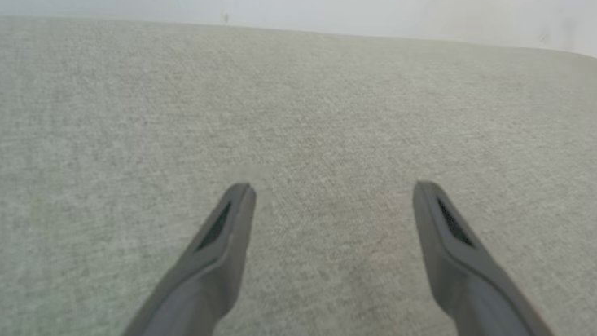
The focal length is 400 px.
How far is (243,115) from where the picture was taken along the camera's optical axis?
0.563ft

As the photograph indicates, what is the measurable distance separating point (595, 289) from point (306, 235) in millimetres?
108

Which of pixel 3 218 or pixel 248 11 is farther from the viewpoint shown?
pixel 248 11

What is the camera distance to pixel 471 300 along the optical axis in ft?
0.23

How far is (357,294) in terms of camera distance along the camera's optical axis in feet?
0.37

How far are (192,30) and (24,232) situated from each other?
0.536ft

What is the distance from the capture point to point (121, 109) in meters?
0.16

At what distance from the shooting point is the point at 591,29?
0.94 m

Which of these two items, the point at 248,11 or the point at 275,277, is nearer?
the point at 275,277

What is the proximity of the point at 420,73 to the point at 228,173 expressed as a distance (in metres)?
0.17

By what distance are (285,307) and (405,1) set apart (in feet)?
2.16

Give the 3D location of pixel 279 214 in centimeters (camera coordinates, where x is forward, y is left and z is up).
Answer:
(13.0, 0.6, -1.5)

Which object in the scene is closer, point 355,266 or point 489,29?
point 355,266

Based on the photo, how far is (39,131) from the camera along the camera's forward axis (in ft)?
0.46

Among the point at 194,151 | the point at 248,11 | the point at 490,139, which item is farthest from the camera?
the point at 248,11

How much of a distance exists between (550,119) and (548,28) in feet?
2.60

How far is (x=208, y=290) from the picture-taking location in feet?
0.26

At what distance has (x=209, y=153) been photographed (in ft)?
0.48

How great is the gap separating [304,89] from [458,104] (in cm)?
9.8

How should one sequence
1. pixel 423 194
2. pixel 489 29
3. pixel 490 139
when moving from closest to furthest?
pixel 423 194
pixel 490 139
pixel 489 29

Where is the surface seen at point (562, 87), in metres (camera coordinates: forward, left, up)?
(0.317, -0.221, 0.067)

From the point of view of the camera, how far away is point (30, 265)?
0.10 metres

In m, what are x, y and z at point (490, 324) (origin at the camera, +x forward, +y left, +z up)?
(0.065, -0.032, -0.027)
